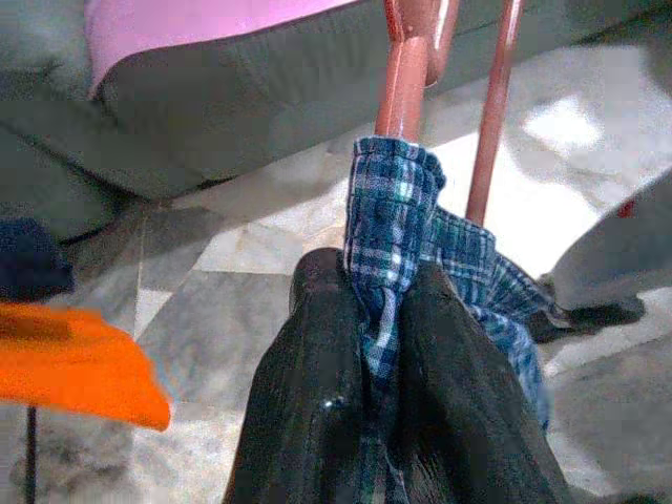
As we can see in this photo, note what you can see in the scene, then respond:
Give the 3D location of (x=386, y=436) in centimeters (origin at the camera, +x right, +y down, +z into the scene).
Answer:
(0.8, 3.1, 7.0)

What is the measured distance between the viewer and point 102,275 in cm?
105.6

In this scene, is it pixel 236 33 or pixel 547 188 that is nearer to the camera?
pixel 236 33

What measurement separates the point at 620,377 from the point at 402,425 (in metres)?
0.791

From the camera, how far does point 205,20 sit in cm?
67.1

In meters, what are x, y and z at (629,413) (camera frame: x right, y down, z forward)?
(0.466, 0.258, 0.668)

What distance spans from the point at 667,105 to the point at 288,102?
0.797 metres

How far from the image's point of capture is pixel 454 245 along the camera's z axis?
125mm

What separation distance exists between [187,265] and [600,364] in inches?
34.03

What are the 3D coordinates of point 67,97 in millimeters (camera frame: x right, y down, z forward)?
(-456, -261, 715)

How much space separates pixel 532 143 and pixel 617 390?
525 millimetres

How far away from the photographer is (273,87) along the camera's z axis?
76.8 centimetres

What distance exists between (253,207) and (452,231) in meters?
0.931

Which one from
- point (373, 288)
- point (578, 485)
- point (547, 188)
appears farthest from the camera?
point (547, 188)

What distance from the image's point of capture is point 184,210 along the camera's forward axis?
1067 mm

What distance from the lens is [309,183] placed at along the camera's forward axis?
1010mm

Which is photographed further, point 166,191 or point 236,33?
point 166,191

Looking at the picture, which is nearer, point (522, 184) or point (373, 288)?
point (373, 288)

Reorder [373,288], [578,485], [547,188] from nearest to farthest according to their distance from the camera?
1. [373,288]
2. [578,485]
3. [547,188]

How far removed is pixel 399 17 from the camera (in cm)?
9.7

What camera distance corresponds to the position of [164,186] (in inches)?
39.17

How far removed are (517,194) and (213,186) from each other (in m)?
0.716

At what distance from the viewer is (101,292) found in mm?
1039
